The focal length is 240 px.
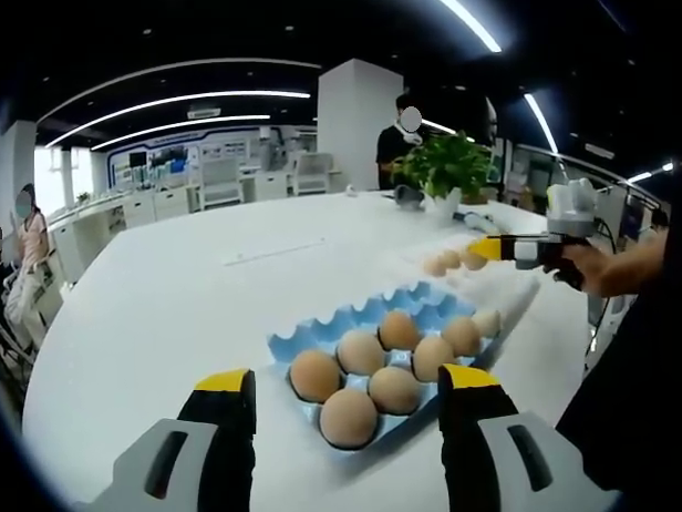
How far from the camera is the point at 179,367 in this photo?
0.199m

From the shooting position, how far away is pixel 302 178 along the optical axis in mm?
2730

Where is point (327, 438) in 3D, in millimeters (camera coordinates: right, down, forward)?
(-10, 128, 129)

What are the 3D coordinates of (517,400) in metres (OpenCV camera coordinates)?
(0.189, 0.153, 0.161)

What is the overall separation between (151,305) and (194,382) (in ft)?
0.658

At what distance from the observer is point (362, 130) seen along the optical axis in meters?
2.984

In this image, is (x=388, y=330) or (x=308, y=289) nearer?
(x=388, y=330)

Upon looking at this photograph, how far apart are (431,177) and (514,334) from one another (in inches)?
23.73

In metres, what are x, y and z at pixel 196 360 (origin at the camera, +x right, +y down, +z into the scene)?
(-0.167, 0.119, 0.214)

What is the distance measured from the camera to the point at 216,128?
523.4cm

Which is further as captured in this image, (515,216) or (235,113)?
(235,113)

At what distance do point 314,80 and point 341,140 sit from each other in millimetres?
2057

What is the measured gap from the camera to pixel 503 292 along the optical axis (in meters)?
0.355

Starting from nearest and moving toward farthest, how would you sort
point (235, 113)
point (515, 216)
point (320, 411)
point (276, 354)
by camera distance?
point (320, 411), point (276, 354), point (515, 216), point (235, 113)

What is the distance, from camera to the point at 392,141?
145.7 centimetres

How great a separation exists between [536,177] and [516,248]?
265.05 inches

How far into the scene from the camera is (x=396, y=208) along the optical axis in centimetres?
92.1

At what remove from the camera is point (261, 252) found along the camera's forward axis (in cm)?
49.7

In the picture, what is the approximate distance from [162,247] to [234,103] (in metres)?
6.228

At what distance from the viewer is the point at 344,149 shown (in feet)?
10.466

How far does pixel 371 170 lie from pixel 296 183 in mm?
1103

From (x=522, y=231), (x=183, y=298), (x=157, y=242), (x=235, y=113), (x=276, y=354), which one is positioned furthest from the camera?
(x=235, y=113)

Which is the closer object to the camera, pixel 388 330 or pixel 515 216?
pixel 388 330
